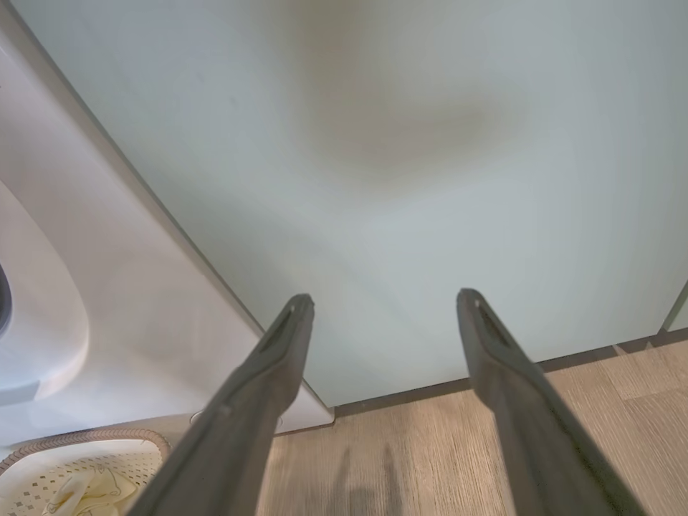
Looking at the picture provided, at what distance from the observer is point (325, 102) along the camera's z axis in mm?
188

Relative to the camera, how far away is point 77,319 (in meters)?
0.324

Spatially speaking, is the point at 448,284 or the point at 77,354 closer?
the point at 448,284

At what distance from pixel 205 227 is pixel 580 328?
37.6 centimetres

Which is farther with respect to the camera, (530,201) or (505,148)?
(530,201)

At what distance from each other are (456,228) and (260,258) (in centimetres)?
14.4

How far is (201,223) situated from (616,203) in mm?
298

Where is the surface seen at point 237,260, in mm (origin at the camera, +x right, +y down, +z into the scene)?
(-76, 2, 263)

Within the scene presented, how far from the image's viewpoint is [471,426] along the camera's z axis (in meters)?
0.446

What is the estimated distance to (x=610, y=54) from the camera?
0.172m

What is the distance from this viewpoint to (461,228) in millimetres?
251

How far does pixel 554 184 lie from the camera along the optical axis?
0.745 ft

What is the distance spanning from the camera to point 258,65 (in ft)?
0.577

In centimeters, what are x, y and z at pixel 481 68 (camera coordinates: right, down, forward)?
(7.2, -10.0, 17.7)

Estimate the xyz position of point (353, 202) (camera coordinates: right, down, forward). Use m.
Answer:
(0.006, -0.036, 0.232)

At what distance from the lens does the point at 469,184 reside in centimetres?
22.6

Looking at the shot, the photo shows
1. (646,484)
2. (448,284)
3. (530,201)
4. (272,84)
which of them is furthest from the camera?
(646,484)

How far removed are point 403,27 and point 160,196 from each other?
6.62 inches

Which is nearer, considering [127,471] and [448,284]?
[448,284]

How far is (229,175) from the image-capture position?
217mm

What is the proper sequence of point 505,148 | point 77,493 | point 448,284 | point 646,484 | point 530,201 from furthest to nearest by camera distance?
point 77,493, point 646,484, point 448,284, point 530,201, point 505,148

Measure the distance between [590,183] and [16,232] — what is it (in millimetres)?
403

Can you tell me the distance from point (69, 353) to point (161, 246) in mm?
202
